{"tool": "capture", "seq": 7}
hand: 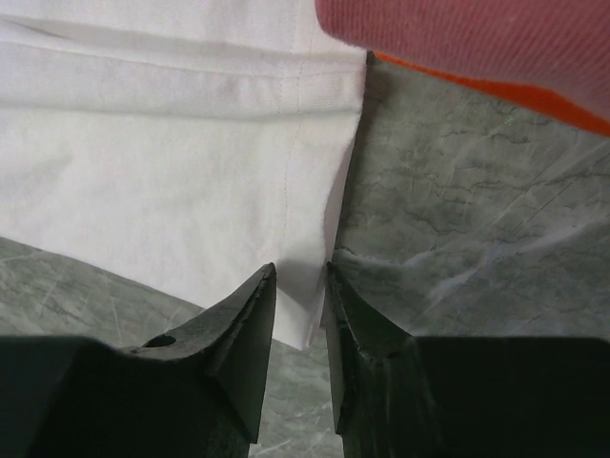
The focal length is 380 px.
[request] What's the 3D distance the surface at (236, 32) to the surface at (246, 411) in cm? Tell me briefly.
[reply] Around 11.9 cm.
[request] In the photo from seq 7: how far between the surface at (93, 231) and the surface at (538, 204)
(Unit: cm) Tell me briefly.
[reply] Somewhere around 19.5 cm.
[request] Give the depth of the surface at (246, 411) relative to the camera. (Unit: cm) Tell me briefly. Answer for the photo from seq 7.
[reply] I'd say 9.3 cm.
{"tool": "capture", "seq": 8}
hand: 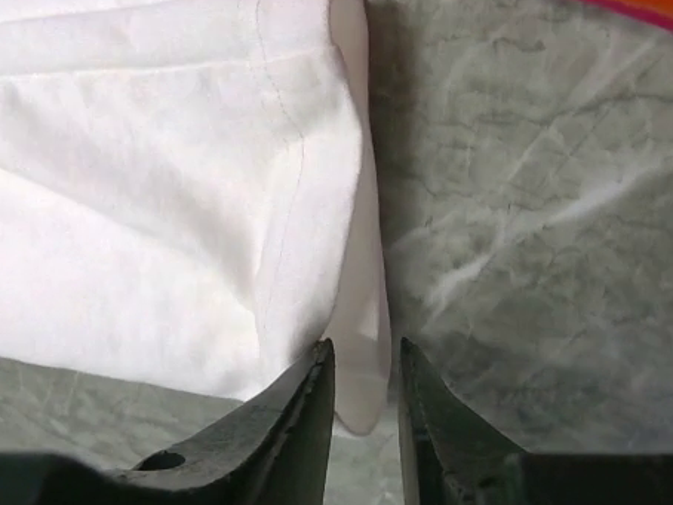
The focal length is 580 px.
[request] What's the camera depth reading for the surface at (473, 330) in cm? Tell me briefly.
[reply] Its depth is about 14.8 cm.
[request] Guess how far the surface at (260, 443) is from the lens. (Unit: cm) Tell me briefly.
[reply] The surface at (260, 443) sits about 8.4 cm away.
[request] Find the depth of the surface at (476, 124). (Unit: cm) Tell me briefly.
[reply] Close to 13.4 cm.
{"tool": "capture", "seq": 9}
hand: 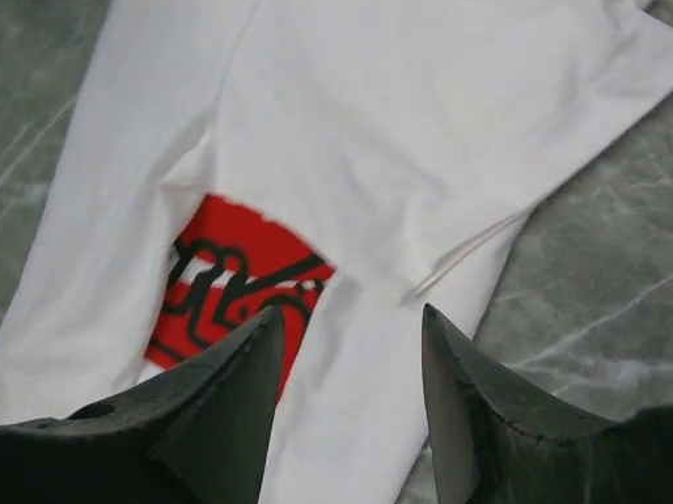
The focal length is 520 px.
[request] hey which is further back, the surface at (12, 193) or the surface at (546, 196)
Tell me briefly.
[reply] I think the surface at (12, 193).
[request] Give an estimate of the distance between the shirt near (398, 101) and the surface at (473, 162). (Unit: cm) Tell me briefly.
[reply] I'd say 4.9 cm.
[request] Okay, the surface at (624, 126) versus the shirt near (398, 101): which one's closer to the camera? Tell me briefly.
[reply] The surface at (624, 126) is nearer the lens.
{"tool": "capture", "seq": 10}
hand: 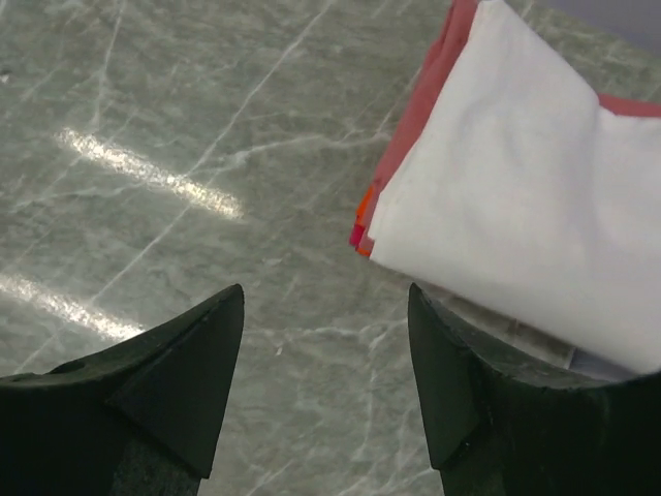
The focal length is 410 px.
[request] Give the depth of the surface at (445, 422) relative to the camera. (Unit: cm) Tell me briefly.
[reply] Approximately 9.8 cm.
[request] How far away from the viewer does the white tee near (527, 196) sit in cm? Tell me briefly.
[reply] Looks like 27.7 cm.
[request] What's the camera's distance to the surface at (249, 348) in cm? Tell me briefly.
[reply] 37.6 cm.
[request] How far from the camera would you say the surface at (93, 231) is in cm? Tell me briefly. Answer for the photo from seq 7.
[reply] The depth is 18.7 cm.
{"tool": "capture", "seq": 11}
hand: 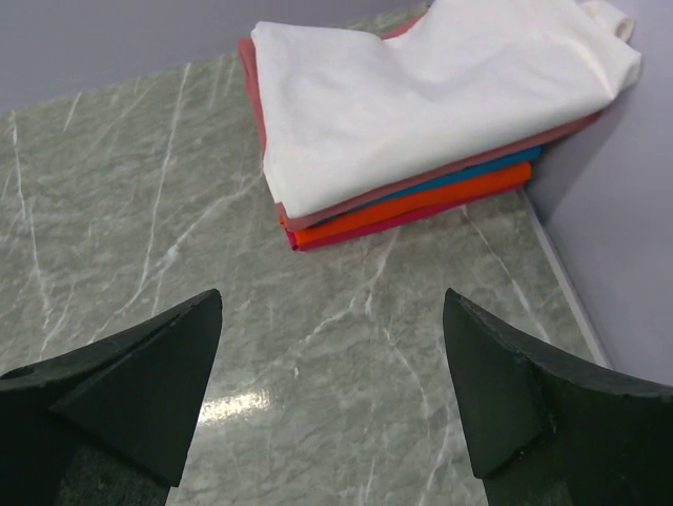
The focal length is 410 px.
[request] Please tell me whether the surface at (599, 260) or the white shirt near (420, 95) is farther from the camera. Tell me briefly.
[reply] The surface at (599, 260) is further.
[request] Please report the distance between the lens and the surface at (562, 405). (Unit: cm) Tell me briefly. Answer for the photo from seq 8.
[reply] It's 14.3 cm away.
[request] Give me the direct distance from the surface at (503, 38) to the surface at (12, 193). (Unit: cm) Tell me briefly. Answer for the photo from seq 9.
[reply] Estimated: 34.3 cm.
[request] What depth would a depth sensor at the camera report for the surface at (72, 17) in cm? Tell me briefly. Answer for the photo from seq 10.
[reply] The depth is 38.6 cm.
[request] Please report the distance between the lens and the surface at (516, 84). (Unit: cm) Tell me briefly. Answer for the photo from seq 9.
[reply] Maybe 23.7 cm.
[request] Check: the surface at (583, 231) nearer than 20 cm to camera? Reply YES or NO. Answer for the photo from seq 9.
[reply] NO
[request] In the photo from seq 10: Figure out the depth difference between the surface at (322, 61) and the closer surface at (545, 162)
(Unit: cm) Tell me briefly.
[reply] 10.8 cm behind.
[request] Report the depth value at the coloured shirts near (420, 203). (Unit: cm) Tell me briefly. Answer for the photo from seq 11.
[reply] About 39.1 cm from the camera.
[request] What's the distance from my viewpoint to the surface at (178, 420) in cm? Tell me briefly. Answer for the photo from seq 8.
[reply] Around 20.8 cm.
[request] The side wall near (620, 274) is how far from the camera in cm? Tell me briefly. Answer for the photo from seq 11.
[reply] 35.5 cm, roughly.
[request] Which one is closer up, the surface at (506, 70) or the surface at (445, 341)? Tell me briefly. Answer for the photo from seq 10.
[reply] The surface at (445, 341), it seems.
